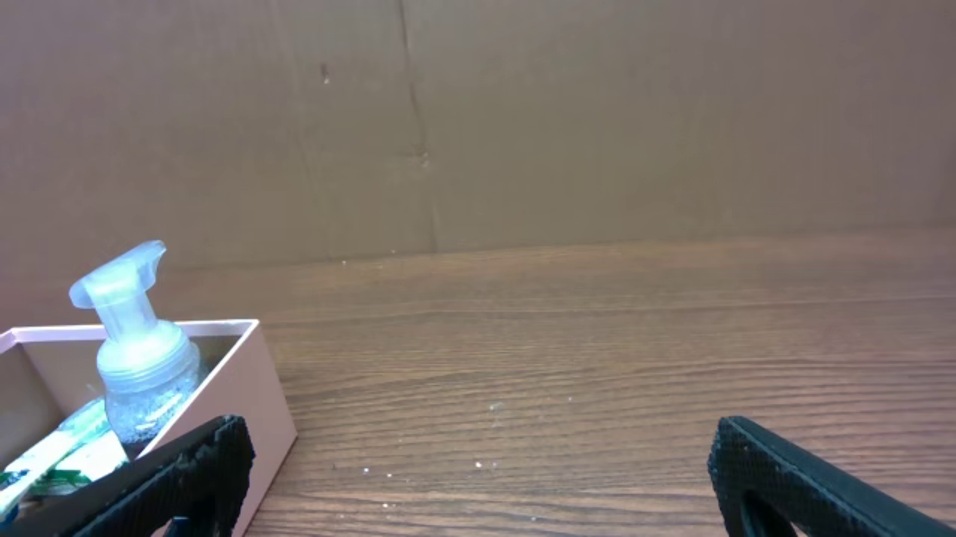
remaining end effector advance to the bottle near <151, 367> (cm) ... 13.0
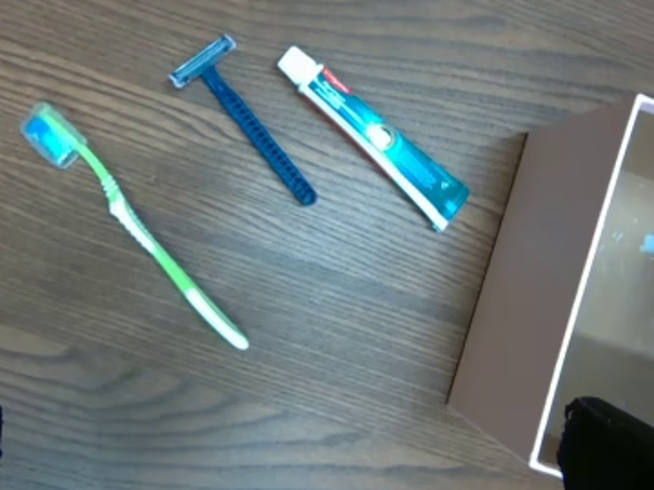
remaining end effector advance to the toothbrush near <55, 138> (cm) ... 25.3
